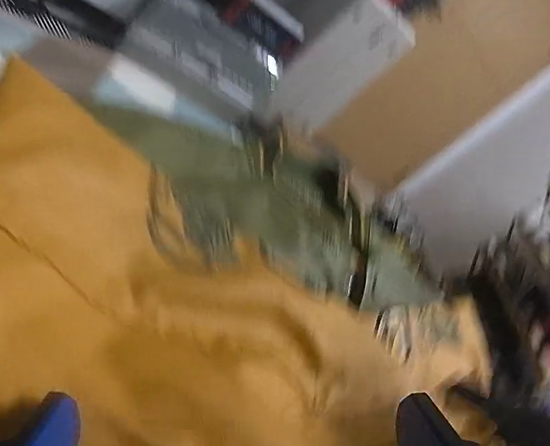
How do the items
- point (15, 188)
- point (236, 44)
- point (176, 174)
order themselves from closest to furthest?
point (15, 188)
point (176, 174)
point (236, 44)

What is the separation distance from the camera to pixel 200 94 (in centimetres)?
123.3

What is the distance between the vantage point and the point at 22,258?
5.32 inches

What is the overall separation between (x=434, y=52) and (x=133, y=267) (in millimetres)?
2115

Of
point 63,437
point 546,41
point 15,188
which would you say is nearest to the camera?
point 63,437

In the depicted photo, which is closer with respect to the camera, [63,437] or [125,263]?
[63,437]

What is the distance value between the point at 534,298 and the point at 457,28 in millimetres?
1306

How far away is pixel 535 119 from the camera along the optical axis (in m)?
1.96

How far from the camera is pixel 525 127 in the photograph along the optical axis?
1.99 metres

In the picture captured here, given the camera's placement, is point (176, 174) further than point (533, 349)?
No

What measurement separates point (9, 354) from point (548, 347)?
1.60 metres

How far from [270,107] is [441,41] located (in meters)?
1.04

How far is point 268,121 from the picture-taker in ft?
4.92

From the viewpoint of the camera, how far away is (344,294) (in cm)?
31.2

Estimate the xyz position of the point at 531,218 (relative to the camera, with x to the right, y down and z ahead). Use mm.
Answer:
(1022, -53, 1461)

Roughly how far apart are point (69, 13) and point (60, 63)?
1.24 m

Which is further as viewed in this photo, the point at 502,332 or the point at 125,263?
the point at 502,332

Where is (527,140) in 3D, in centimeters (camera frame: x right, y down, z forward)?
(135.8, -48.1, 194.9)

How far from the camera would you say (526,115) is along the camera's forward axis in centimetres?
201.3

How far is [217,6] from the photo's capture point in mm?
1132

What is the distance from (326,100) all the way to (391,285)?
1231mm

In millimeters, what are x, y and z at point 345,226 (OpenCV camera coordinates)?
(68, 2, 402)

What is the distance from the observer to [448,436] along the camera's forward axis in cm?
8.6
